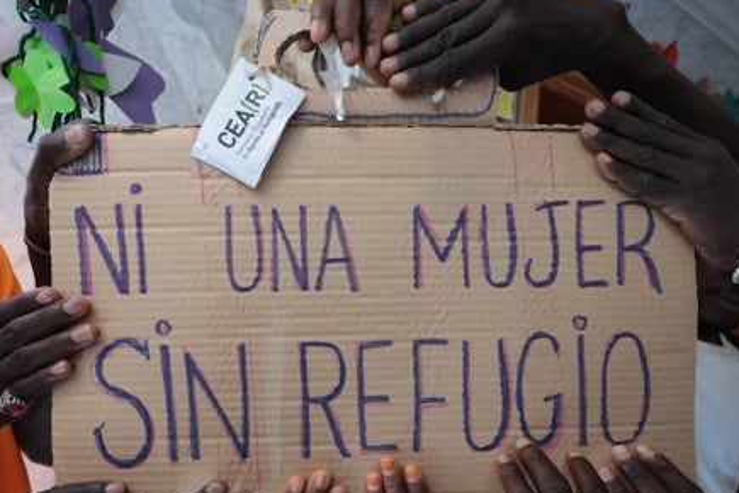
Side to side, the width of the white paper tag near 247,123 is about 5.0 centimeters.
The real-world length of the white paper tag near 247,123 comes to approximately 7.2 centimeters.
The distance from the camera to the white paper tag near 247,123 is 46.8 centimeters.
